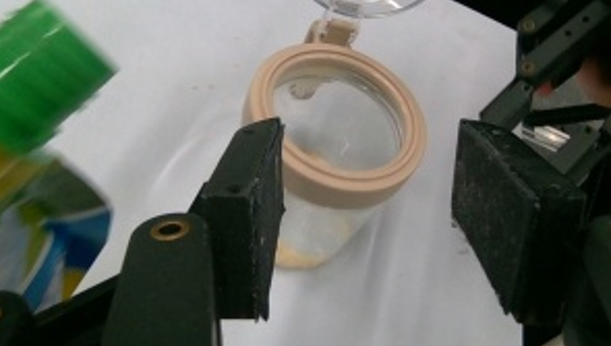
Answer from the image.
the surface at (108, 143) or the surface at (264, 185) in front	The surface at (264, 185).
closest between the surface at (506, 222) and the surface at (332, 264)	The surface at (506, 222).
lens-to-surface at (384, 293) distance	10.1 inches.
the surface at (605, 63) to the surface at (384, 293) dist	6.7 inches.
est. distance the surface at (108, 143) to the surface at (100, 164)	0.6 inches.
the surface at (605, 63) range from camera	8.8 inches.
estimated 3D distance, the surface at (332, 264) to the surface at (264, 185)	7.1 inches.
